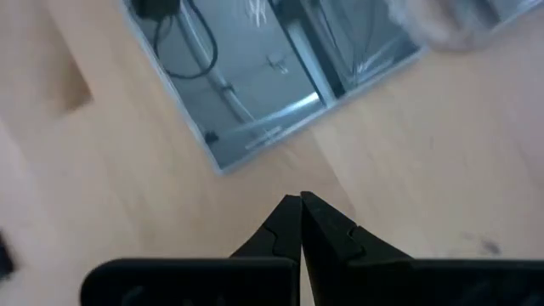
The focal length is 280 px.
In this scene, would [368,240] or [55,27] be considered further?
[55,27]

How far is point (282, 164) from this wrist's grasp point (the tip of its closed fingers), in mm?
46

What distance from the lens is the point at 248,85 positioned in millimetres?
153

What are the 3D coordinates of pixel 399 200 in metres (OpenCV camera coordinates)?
(0.071, 0.025, 0.154)

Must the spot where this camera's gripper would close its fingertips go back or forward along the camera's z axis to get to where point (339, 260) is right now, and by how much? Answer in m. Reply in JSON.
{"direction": "back", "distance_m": 0.048}

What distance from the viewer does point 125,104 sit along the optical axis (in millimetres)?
152

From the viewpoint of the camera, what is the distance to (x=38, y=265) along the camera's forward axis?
145 mm

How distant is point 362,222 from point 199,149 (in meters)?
0.099

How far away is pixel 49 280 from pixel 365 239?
0.168 m

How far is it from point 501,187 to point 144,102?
208 mm

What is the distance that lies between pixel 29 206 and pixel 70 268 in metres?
0.040

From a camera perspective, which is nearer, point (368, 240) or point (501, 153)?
point (368, 240)

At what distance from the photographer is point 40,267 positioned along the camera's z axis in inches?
5.70

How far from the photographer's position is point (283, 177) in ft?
0.500

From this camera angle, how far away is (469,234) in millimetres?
154

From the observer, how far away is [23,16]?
0.501ft

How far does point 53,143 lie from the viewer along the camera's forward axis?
149mm

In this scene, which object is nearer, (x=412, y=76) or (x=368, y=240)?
(x=368, y=240)

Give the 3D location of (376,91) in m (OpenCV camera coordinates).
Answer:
(0.059, -0.036, 0.157)

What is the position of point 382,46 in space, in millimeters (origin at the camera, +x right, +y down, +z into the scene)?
(63, -63, 157)

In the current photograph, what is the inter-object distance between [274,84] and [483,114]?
0.401ft

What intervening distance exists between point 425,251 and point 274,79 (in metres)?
0.128

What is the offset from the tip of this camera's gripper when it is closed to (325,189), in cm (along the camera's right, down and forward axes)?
(1.8, 0.0, 4.4)

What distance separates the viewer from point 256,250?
0.199 ft

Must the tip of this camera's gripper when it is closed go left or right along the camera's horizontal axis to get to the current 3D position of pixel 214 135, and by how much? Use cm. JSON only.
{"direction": "left", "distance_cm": 4.3}
